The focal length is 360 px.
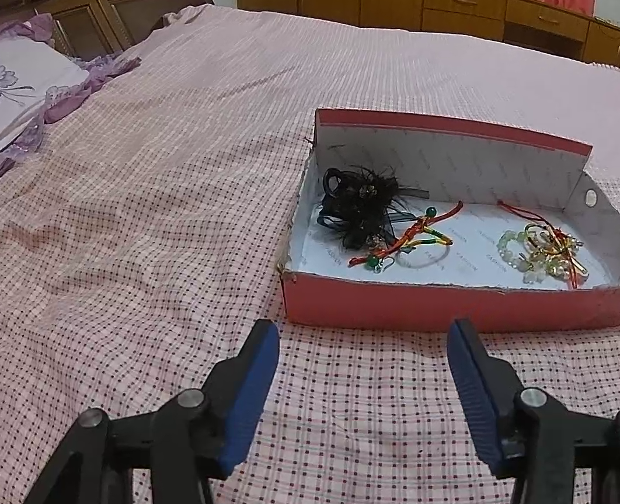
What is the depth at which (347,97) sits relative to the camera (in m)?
0.494

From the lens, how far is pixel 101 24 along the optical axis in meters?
0.712

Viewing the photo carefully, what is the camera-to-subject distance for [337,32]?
88.3 cm

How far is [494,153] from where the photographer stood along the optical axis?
271 millimetres

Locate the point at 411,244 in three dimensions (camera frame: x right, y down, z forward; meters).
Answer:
(0.077, -0.006, 0.264)

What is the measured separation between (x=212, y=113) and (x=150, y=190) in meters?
0.234

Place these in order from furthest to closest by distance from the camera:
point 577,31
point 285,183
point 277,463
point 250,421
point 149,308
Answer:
point 577,31, point 285,183, point 149,308, point 277,463, point 250,421

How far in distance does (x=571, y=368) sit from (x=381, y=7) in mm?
2252

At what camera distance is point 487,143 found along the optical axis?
0.874 feet

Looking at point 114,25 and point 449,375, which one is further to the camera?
point 114,25

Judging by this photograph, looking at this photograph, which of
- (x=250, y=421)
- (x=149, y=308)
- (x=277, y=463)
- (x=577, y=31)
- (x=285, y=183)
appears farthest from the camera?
(x=577, y=31)

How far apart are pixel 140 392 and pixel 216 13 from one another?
114.7 centimetres

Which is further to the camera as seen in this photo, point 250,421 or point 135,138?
point 135,138

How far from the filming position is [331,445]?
0.154m

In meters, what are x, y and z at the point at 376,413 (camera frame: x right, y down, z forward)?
(0.031, 0.082, 0.166)

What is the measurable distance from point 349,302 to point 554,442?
146mm

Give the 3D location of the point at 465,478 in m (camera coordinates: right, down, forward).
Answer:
(0.068, 0.106, 0.130)

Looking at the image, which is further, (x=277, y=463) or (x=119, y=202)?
(x=119, y=202)

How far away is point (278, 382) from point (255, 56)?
71.0cm

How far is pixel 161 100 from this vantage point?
508mm

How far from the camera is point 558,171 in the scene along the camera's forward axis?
0.266 m

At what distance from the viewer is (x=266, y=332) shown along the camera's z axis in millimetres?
104

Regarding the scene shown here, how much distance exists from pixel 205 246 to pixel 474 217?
227 mm
